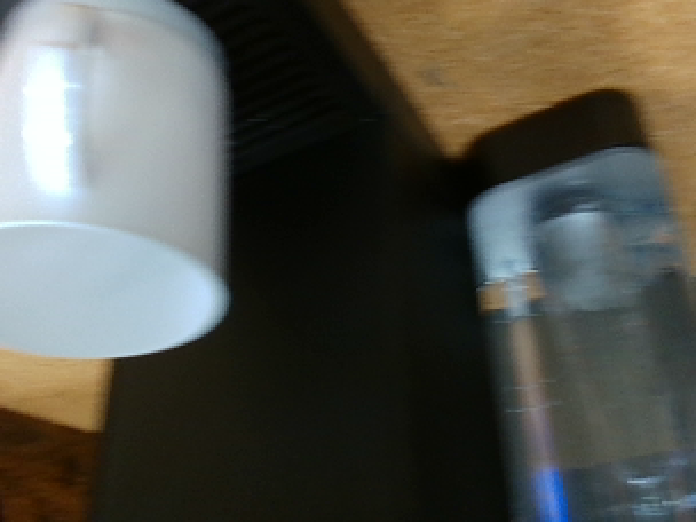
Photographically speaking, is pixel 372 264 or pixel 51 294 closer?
pixel 51 294

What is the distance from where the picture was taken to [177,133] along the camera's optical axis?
7.08 inches

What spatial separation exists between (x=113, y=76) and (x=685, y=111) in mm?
240

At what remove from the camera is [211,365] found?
23.4 centimetres

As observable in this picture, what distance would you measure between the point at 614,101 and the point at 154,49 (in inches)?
7.35

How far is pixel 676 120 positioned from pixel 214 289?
229 millimetres

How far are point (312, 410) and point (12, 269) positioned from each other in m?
0.091

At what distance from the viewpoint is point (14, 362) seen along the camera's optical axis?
485 millimetres

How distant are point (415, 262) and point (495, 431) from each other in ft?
0.234

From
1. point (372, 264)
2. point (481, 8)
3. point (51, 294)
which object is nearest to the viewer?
point (51, 294)

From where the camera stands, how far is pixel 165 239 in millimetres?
161

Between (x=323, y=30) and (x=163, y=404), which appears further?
(x=163, y=404)

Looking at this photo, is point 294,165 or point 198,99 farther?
point 294,165

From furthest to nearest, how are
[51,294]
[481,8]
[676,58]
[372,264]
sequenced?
[676,58]
[481,8]
[372,264]
[51,294]

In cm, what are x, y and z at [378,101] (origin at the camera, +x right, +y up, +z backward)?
(1.1, 5.5, -24.2)

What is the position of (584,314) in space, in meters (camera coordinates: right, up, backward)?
(0.090, -0.020, -0.266)

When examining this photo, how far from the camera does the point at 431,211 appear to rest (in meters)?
0.262

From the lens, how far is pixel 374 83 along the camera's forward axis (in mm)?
241

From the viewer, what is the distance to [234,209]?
262 millimetres

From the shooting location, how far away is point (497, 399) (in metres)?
0.264

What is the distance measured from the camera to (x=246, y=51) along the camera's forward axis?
22.0cm

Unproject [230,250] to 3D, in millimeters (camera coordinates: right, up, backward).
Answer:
(-43, 4, -254)

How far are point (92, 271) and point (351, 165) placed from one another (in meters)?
0.092
